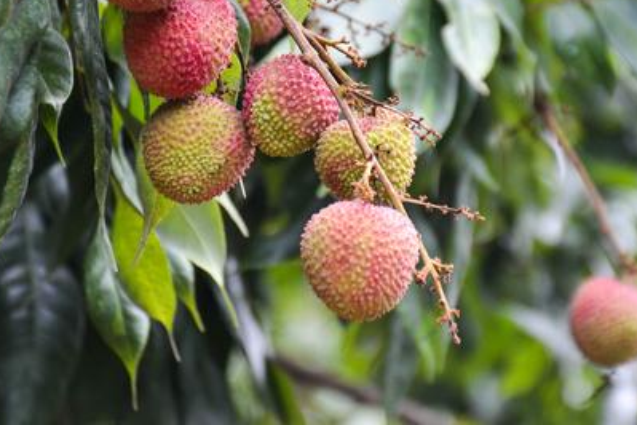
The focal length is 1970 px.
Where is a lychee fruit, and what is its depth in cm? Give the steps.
Position in the image: (360, 258)
Endpoints: (332, 203), (385, 312)
Span in the image = sqrt((385 - 332)^2 + (312 - 203)^2) = 121 px
Real span: about 3.4 cm
Depth = focal length * real span / span in the image = 1970 * 3.4 / 121 = 55.4 cm
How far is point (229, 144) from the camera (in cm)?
56.9
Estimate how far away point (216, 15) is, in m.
0.569
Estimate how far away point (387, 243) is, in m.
0.548
